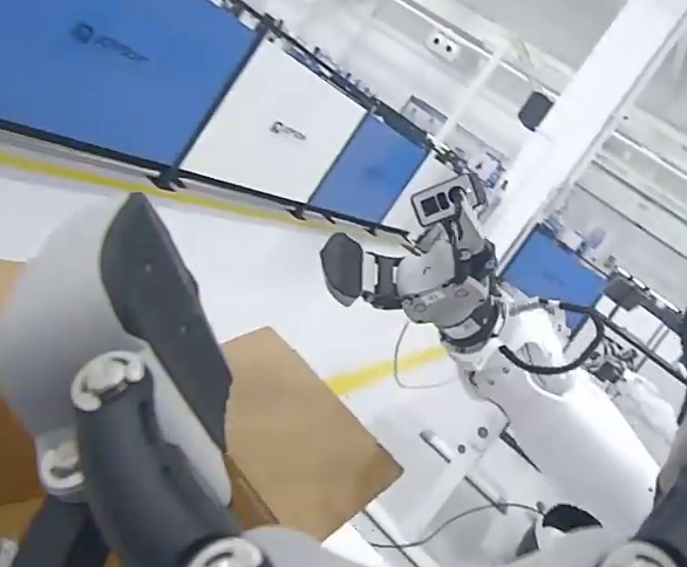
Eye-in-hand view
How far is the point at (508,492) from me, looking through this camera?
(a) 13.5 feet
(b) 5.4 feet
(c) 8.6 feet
(c) 8.6 feet
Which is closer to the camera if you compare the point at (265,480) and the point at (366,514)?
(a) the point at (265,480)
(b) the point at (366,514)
(a) the point at (265,480)
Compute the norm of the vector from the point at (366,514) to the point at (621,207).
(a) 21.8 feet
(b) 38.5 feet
(a) 21.8 feet
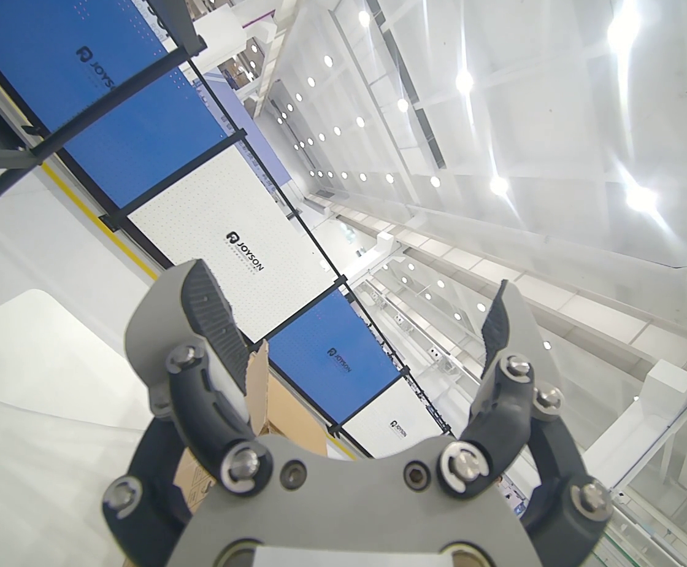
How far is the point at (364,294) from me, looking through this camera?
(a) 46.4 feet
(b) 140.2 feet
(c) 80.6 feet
(a) 46.4 feet
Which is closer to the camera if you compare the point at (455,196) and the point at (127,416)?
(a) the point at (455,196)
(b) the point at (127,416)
(b) the point at (127,416)
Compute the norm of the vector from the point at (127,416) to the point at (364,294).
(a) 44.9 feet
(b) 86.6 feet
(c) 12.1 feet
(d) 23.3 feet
(a) 44.9 feet
